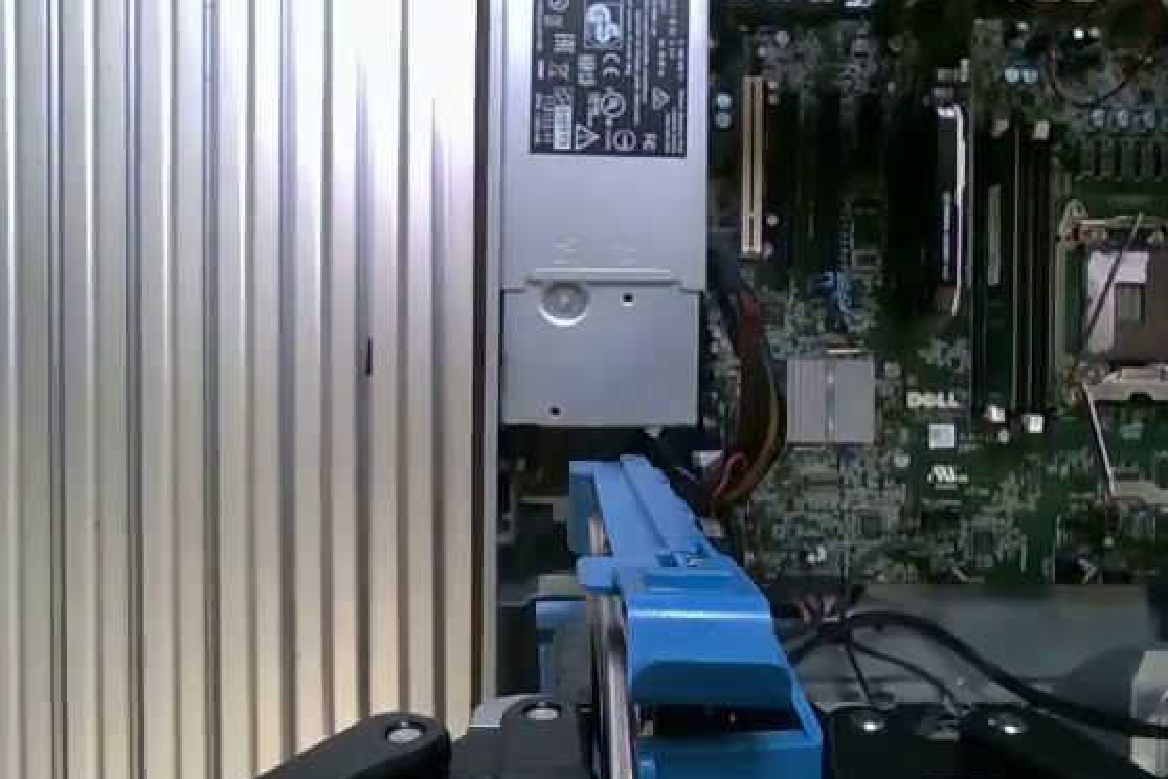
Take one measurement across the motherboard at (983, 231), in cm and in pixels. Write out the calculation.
Physical size ≈ 28.5 cm
Edge pixels: (983, 15), (983, 581)
Apparent size = 581 - 15 = 566 px
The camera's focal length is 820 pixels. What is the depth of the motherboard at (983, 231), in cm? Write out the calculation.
Depth = focal length × physical size / apparent size = 820 × 28.5 / 566 = 41.3 cm
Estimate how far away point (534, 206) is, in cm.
25.9
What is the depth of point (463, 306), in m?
0.430
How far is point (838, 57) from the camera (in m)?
0.408
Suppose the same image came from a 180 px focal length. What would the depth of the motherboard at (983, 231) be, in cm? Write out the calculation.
Depth = focal length × physical size / apparent size = 180 × 28.5 / 566 = 9.1 cm
